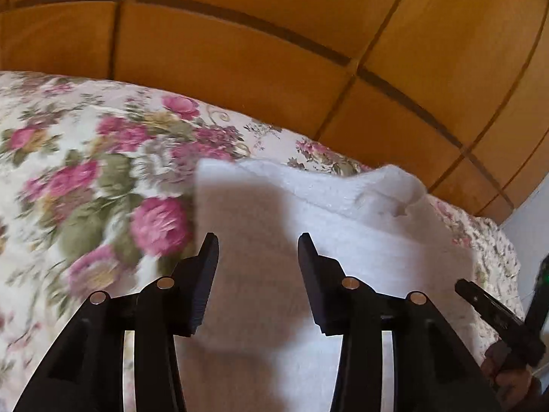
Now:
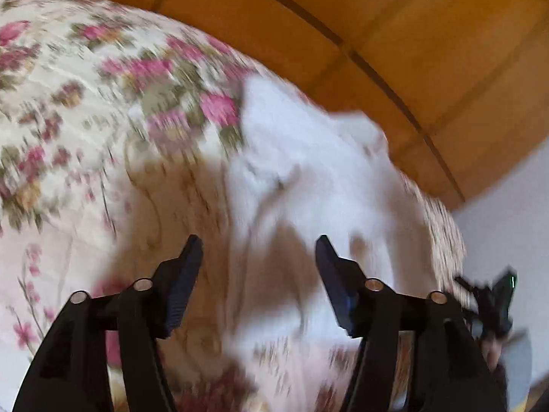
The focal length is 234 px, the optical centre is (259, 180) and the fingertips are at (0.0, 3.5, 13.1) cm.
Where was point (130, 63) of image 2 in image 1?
[49, 181]
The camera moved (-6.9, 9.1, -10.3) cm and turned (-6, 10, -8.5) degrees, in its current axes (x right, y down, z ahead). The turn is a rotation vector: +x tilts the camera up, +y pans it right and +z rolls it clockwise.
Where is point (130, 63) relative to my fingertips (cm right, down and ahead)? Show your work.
Same point in image 1: (49, 181)
Lens distortion: too large to triangulate
Depth ≈ 22.1 cm
Right of the camera ≈ -15.3 cm
Down from the camera ≈ -13.9 cm
From the fingertips = (right, down, depth) - fingertips = (-15.3, -13.9, 22.1) - (0.0, 3.5, 13.1) = (-15.3, -17.4, 9.0) cm
Between the fingers? no
